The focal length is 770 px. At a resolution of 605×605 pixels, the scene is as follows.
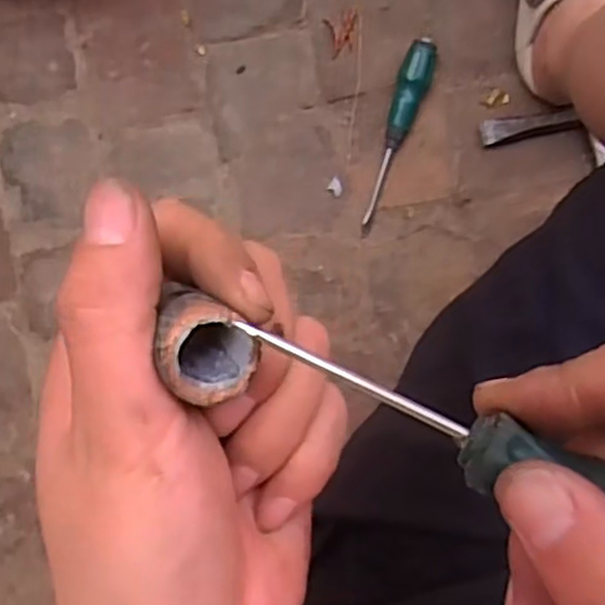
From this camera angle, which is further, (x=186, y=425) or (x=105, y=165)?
(x=105, y=165)

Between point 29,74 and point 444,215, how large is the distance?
0.454 m

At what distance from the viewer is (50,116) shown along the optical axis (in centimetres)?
81.3

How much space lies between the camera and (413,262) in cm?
74.8

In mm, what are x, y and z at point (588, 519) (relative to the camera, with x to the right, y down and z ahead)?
(53, 40, 142)

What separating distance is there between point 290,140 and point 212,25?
13.9 centimetres

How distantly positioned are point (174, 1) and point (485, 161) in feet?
1.144

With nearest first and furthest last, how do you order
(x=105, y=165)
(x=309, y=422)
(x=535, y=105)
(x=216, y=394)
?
(x=216, y=394) → (x=309, y=422) → (x=535, y=105) → (x=105, y=165)

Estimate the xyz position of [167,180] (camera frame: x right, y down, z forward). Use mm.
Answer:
(-137, -124, 792)

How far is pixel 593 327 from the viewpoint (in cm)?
31.1

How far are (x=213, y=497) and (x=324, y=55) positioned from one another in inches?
25.92

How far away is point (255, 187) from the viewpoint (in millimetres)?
777

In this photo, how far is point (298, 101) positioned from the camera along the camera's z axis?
30.37 inches

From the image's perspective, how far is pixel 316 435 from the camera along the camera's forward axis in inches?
7.95

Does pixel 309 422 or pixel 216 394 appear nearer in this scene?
pixel 216 394

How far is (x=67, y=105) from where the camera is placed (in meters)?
0.811

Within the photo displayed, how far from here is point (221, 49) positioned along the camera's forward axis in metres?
0.780

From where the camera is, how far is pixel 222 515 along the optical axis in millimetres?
179

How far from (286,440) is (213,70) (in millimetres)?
649

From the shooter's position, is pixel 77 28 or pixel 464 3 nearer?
pixel 464 3

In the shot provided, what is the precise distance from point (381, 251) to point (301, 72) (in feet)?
0.637

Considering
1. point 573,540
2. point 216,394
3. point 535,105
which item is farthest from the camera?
point 535,105

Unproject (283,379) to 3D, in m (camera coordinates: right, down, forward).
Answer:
(-0.005, 0.020, 0.196)
